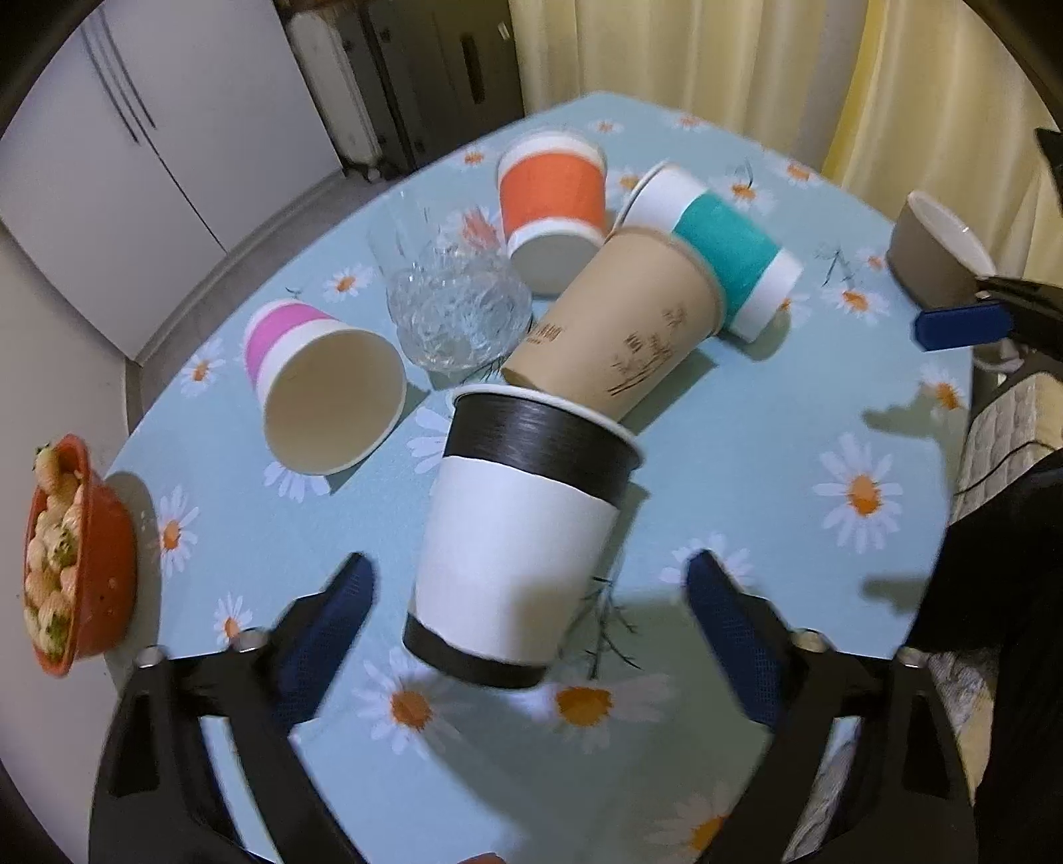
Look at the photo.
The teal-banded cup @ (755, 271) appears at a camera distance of 16 centimetres.
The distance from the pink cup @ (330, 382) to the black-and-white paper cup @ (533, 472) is 10 centimetres.
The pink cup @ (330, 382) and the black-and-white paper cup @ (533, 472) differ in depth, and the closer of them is the black-and-white paper cup.
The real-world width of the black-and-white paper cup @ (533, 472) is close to 6 centimetres.
